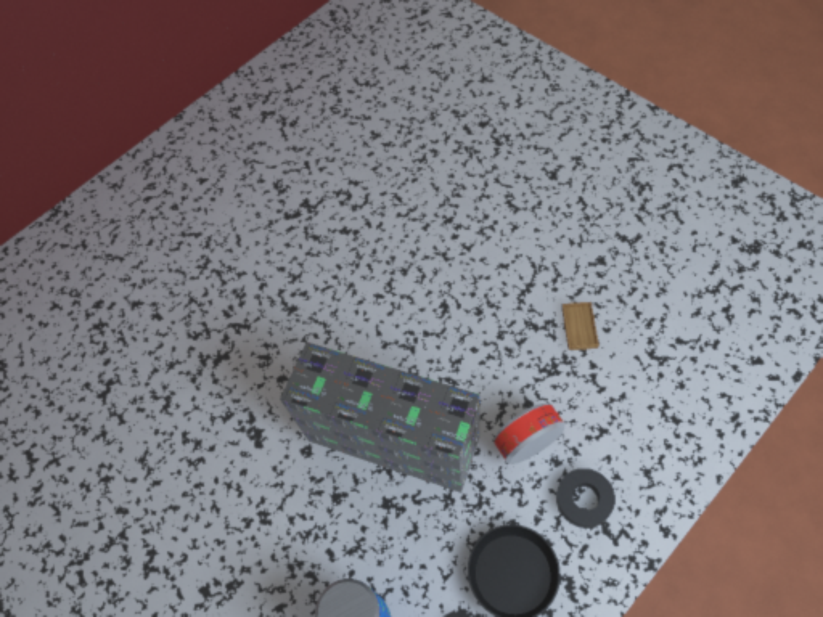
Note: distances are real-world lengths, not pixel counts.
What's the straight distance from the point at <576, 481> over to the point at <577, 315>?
23.4 cm

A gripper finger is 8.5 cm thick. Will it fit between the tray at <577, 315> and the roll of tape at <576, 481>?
yes

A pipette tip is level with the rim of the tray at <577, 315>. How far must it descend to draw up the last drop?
0.8 cm

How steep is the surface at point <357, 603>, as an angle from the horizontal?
0 degrees

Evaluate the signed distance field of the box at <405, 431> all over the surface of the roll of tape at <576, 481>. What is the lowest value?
10.9 cm

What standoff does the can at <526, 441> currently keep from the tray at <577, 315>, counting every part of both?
10.5 cm

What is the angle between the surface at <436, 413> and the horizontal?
0 degrees

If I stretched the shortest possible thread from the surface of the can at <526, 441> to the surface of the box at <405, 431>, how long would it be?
2.1 cm

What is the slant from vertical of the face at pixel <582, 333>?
90 degrees

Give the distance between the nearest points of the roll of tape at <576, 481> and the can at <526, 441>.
4.1 cm

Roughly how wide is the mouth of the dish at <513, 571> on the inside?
10.0 cm

